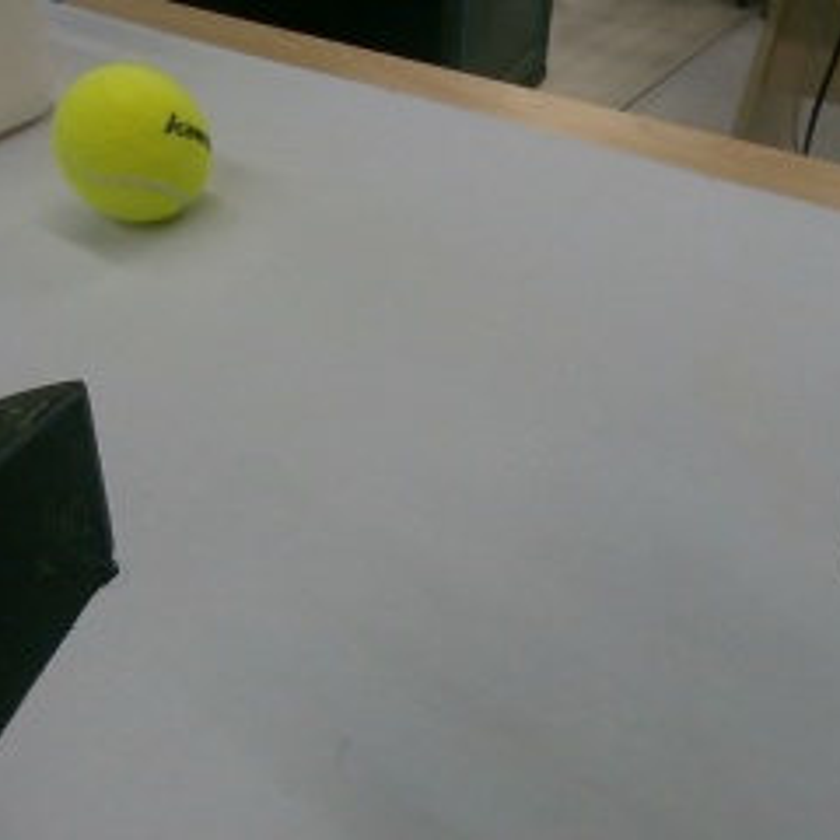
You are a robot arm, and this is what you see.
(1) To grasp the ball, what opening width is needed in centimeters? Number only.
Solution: 6.3
